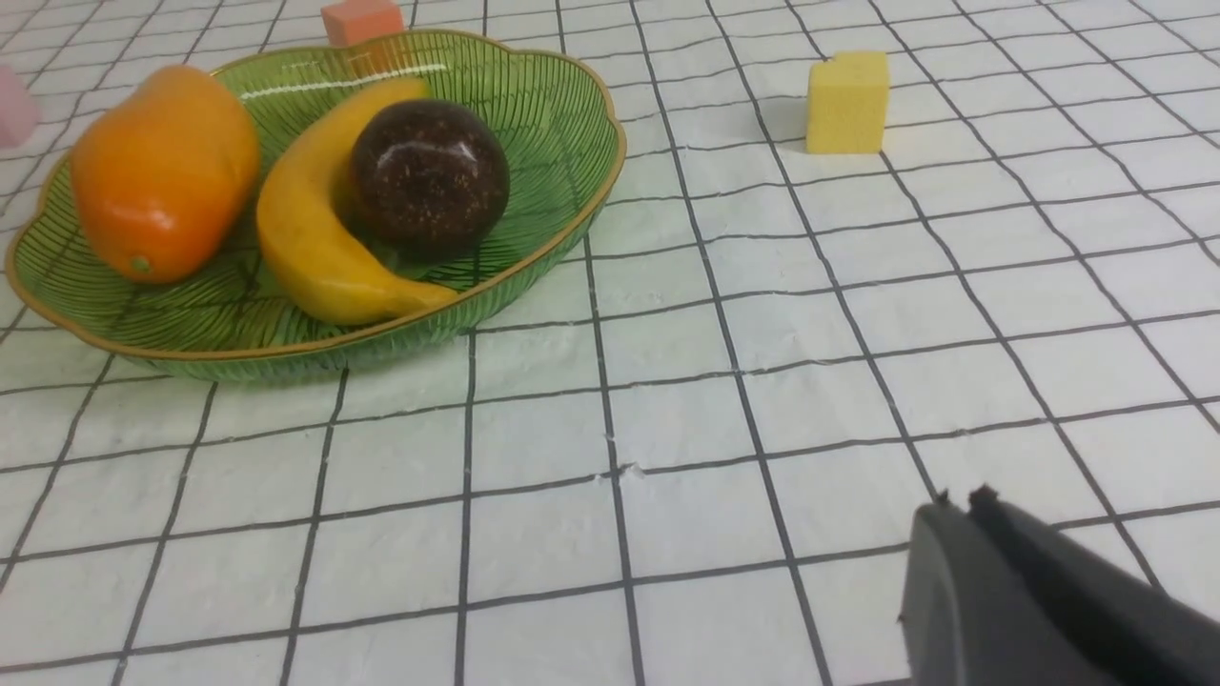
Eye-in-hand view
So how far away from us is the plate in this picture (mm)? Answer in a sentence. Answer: The depth is 392 mm.
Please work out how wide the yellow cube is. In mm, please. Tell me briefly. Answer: Approximately 35 mm.
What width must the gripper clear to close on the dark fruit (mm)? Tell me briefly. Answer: Close to 61 mm.
